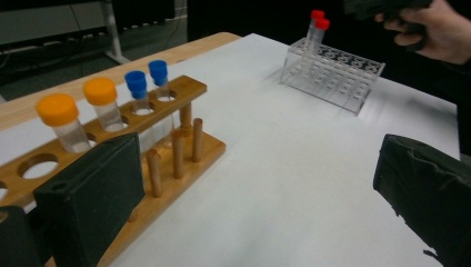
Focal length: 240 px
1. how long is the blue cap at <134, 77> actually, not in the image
around 22 mm
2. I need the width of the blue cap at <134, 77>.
around 14 mm
